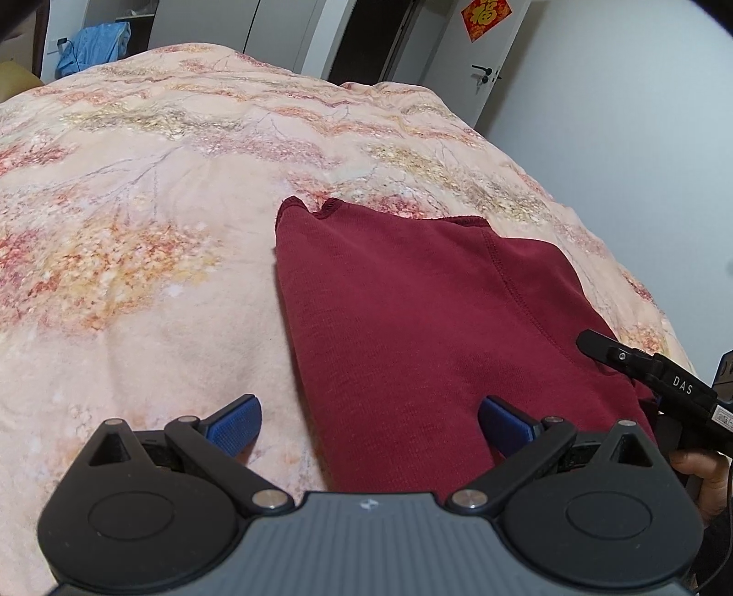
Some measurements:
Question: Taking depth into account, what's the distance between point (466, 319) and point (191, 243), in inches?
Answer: ~7.2 in

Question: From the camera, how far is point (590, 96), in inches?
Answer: Maybe 53.4 in.

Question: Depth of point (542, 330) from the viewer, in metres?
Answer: It's about 0.221 m away.

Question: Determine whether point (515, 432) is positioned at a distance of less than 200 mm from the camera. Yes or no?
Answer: yes

